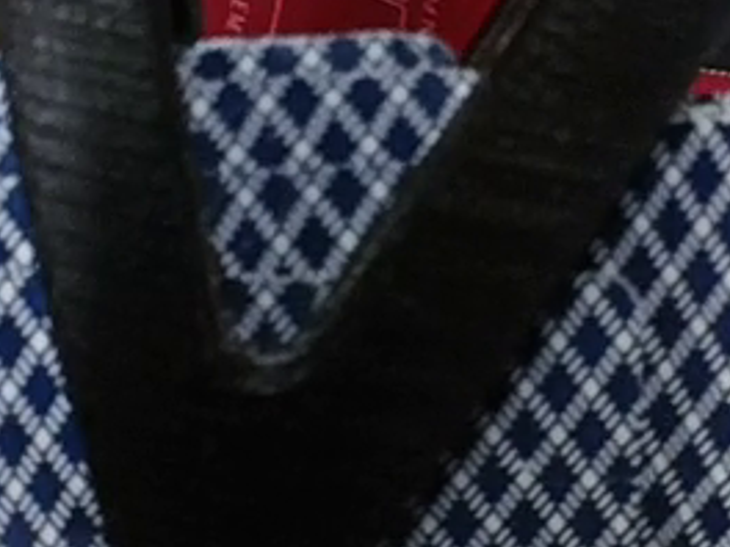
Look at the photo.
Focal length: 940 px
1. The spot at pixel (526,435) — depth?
It's about 6.1cm away.
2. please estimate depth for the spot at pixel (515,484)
The camera is 6.2cm from the spot at pixel (515,484).
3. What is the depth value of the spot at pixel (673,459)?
That's 5.9cm.
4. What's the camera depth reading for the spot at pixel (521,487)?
Looks like 6.2cm.
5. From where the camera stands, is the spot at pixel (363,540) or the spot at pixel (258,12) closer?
Closer: the spot at pixel (363,540)
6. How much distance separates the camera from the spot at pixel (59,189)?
I'd say 5.1cm.
